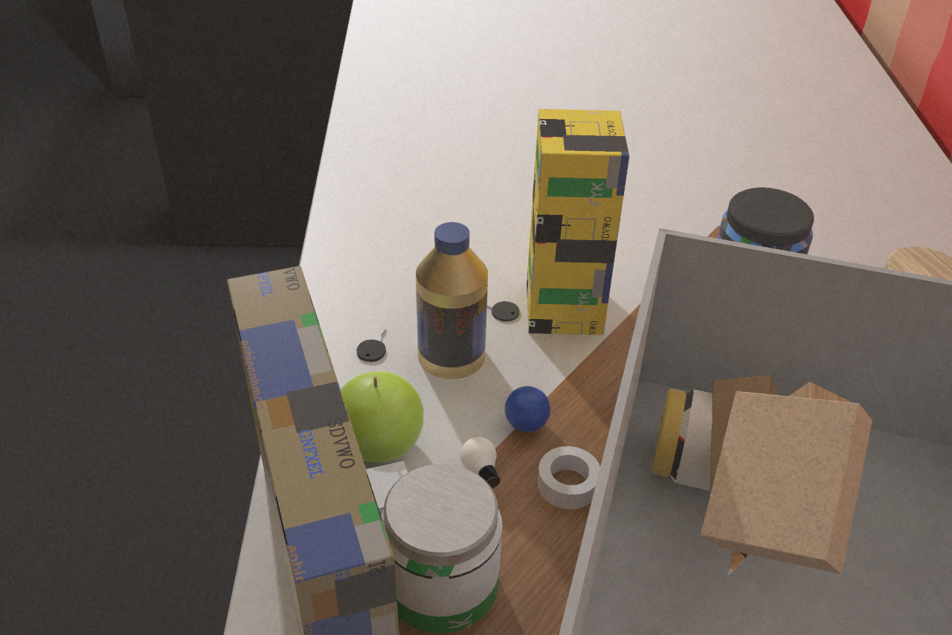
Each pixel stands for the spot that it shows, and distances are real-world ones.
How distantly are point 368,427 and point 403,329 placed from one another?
19.0cm

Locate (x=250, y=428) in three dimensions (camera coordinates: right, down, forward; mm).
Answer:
(-409, 201, 1735)

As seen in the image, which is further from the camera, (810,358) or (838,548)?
(810,358)

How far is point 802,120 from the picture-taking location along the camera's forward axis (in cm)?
125.9

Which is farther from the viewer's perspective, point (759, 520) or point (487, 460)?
point (487, 460)

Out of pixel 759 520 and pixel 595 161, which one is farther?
pixel 595 161

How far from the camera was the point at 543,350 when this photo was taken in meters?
0.917

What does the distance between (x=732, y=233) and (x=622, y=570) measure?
333 mm

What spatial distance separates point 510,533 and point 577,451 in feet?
0.300

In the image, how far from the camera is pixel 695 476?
29.63 inches

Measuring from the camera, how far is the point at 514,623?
2.286ft

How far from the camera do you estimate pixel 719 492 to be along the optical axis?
0.647 meters

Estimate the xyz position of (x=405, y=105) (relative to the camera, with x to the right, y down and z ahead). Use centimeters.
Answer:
(-9.3, -28.2, 127.0)

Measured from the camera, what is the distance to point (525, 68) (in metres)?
1.357

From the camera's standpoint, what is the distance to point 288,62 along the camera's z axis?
185.1cm

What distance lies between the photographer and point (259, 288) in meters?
0.662

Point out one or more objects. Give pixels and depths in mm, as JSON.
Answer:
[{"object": "box", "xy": [575, 219], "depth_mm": 844}]

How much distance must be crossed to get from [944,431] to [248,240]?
1.617 metres
